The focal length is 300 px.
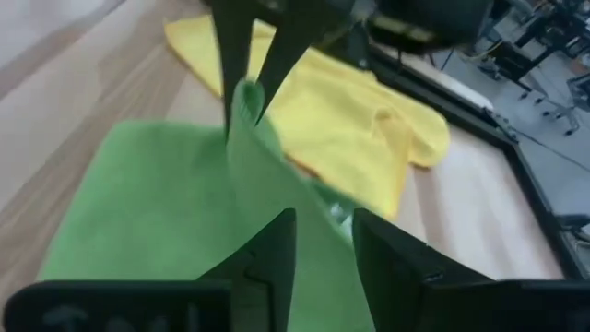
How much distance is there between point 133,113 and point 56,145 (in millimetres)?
54

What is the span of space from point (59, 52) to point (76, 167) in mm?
107

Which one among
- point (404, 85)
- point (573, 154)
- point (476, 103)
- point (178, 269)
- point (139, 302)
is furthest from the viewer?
point (573, 154)

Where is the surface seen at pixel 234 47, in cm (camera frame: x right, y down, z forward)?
(-2.8, -5.4, 13.4)

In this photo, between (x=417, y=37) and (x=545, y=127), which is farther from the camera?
(x=545, y=127)

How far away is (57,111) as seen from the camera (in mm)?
200

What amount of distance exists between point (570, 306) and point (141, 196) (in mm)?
200

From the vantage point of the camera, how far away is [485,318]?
0.043m

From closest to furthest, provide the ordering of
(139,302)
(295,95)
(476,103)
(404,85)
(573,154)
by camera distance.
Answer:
(139,302) < (295,95) < (404,85) < (476,103) < (573,154)

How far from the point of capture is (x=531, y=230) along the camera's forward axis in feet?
1.317

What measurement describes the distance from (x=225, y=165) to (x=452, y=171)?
1.020ft

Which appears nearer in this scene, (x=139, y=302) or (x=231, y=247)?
(x=139, y=302)

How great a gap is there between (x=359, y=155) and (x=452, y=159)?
182mm

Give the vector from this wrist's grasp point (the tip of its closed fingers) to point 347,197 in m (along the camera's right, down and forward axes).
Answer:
(0.035, 0.009, 0.159)

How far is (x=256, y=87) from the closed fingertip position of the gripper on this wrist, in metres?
0.071

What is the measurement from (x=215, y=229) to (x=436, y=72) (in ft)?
1.799

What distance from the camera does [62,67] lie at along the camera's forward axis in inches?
8.67

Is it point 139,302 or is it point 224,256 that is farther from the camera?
point 224,256

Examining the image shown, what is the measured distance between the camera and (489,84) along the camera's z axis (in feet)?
11.944

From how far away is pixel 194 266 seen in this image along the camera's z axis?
176mm

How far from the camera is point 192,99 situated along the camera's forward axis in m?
0.261

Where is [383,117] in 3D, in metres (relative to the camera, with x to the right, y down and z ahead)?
(0.104, -0.060, 0.359)

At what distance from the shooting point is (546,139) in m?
3.398

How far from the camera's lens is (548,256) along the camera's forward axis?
1.248 ft

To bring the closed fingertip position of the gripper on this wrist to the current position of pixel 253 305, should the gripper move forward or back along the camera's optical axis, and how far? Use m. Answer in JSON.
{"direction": "back", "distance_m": 0.066}

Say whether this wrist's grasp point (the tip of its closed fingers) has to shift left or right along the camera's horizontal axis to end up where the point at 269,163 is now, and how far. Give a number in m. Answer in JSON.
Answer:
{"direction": "left", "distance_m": 0.022}

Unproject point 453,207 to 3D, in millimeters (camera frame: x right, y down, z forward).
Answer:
(183, 46, 348)
